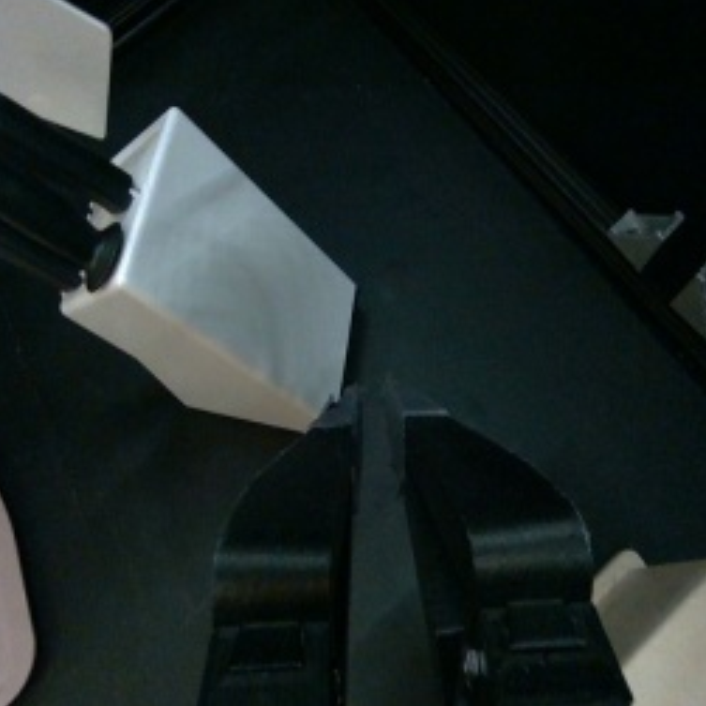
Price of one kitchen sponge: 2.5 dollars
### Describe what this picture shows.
A black gripper reaches over a dark surface toward a white block with black handle-like pieces sticking out of one end, with other pale objects at the edges.

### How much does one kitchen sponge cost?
One kitchen sponge costs 2.5 dollars.

### Say how far the spot at x=209, y=333 is from the spot at x=690, y=327. In cm, please.
27.6 cm

### Give the 3D distance separating the spot at x=265, y=139 and the point @ x=217, y=262. In cm, please.
19.2 cm

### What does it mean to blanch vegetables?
Boil briefly, then chill in ice water

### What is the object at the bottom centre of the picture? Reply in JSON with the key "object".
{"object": "black two-fingered gripper"}

